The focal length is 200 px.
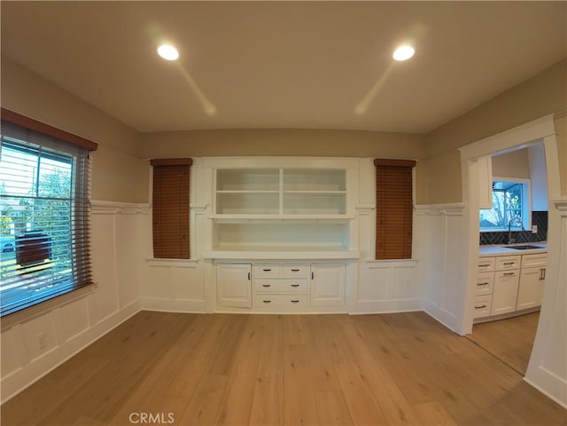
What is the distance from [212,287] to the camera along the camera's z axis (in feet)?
8.73

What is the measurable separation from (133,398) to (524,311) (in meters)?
4.37

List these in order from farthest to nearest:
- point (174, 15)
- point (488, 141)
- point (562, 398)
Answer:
point (488, 141), point (562, 398), point (174, 15)

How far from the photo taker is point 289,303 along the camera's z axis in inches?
104

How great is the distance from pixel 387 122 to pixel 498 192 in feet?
8.69

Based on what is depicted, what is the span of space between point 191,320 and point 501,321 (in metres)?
3.82

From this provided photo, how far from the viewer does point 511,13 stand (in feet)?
3.59

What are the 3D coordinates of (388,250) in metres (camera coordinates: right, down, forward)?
(1.41, 0.51, 2.68)

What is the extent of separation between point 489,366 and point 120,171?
4.25 meters

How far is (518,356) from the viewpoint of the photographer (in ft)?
6.13

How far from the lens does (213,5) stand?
3.49 feet

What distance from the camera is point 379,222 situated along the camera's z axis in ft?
8.77

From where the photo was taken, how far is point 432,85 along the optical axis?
5.57ft

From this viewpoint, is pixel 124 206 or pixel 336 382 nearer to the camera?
pixel 336 382

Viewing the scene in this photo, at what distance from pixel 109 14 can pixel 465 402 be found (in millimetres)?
3365

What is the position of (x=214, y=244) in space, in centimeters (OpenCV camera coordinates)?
(-96, 44, 279)

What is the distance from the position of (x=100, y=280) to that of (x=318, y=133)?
3076 millimetres

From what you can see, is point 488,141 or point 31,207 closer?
point 31,207

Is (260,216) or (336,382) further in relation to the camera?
(260,216)

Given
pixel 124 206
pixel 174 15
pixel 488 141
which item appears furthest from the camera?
pixel 124 206

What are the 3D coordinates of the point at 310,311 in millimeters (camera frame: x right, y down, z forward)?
(360, 1318, 2654)

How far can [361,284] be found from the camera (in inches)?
106

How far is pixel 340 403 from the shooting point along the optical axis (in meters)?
1.41
